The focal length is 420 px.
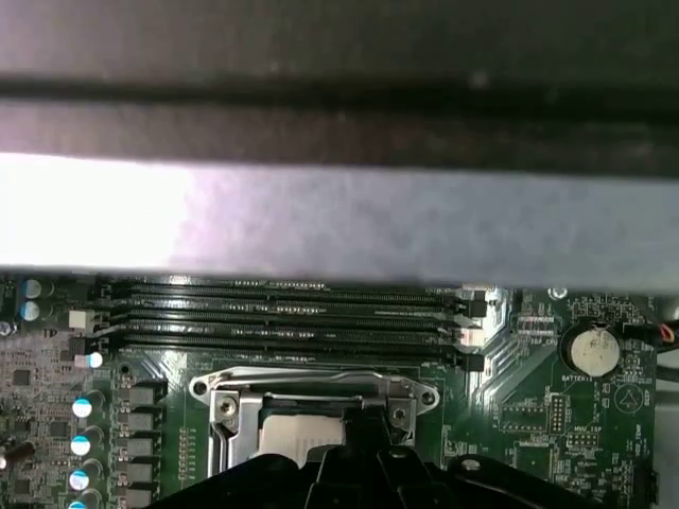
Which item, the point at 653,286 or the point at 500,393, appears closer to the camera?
the point at 653,286

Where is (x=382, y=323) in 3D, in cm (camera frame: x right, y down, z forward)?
(1.8, 2.6, 17.2)

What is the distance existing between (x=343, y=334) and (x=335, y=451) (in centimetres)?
6.4

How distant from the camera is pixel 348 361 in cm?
17.2

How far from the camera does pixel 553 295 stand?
0.17 metres

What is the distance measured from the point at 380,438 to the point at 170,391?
0.10 metres

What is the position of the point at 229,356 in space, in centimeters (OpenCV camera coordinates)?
(-4.4, 4.0, 17.3)

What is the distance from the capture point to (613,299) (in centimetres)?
17.1

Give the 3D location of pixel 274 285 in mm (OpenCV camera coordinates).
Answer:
(-26, 11, 172)

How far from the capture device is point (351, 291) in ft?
0.56

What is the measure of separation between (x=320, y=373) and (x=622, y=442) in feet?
0.42

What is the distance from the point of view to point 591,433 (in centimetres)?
17.4

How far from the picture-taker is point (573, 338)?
0.17 m

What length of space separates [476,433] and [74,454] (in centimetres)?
16.7

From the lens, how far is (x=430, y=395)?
0.570 ft

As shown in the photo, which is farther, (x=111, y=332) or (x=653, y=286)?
(x=111, y=332)

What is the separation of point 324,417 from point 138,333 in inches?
3.26

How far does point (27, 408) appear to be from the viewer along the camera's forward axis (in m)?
0.17

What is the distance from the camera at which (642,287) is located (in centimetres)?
7.5

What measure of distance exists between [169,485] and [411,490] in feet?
0.42
